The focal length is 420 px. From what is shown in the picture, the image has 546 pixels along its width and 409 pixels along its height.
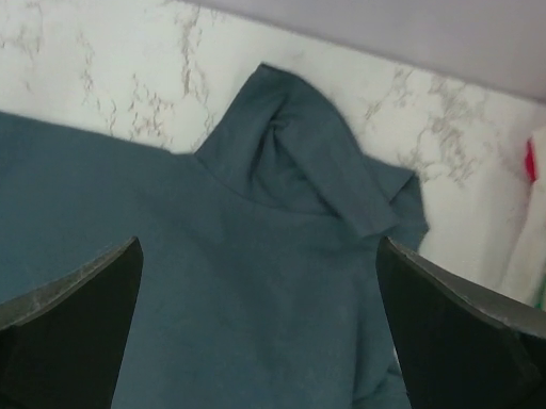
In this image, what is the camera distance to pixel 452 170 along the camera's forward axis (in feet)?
1.23

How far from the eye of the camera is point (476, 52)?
1.209ft

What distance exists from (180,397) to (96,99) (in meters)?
0.27

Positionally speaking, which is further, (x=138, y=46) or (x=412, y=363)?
(x=138, y=46)

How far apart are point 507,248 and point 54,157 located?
1.319 feet

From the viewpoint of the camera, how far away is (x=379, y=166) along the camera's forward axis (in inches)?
14.65

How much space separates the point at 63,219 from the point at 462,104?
377mm

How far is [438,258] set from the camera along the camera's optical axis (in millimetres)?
351

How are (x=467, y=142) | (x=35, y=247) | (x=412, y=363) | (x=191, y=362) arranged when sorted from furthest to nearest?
(x=467, y=142) > (x=35, y=247) > (x=191, y=362) > (x=412, y=363)

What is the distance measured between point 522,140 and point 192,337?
340mm

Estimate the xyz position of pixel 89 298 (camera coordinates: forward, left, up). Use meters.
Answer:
(0.105, 0.047, -0.024)

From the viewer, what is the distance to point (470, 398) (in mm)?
86

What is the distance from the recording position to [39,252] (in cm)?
34.4

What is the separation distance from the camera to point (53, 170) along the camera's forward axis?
14.35 inches

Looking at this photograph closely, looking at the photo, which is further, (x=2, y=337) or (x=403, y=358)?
(x=403, y=358)

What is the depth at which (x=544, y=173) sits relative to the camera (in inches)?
13.34

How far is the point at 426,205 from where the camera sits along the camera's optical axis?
1.194ft

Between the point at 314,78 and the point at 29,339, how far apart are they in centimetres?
36.3

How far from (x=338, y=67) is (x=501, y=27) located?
0.458 ft

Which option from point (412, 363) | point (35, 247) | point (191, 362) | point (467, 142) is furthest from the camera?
point (467, 142)

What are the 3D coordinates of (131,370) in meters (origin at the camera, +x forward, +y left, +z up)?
(0.319, 0.109, -0.127)

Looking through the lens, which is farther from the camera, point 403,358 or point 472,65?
point 472,65

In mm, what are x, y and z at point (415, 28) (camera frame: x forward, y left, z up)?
(366, -126, 156)
